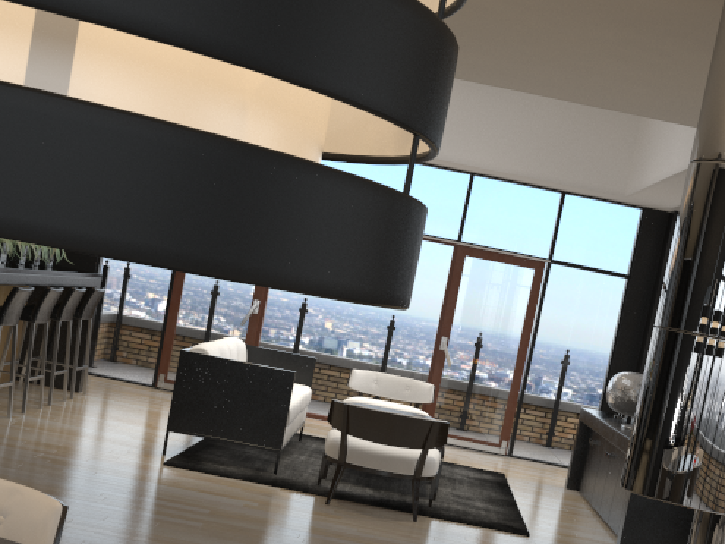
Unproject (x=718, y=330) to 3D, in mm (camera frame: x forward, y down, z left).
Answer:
(4385, 198, -1219)

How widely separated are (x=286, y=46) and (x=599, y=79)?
21.6 ft

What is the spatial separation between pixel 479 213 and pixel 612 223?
53.2 inches

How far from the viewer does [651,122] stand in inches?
467

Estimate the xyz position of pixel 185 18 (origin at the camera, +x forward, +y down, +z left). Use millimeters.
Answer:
(597, -111, 78)

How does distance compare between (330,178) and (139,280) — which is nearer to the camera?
(330,178)

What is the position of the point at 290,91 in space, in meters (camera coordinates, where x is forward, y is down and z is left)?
(0.74, -0.10, 0.04)

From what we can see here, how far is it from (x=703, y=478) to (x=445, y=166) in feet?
29.4

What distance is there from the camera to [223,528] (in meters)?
6.91

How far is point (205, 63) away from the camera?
2.25 ft

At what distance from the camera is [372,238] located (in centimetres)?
70

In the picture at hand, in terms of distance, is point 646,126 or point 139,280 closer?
point 646,126

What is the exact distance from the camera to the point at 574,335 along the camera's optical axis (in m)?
13.1

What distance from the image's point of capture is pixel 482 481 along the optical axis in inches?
419

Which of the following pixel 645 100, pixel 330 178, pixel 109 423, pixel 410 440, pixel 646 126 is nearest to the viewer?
pixel 330 178

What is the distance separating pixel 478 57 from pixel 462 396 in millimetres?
6398

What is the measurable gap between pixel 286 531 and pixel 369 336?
26.0ft

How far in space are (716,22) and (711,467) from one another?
194cm

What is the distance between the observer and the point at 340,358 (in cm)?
1501

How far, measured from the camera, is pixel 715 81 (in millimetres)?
4543

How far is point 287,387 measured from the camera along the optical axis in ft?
29.5

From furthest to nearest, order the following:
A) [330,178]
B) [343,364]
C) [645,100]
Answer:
[343,364] → [645,100] → [330,178]
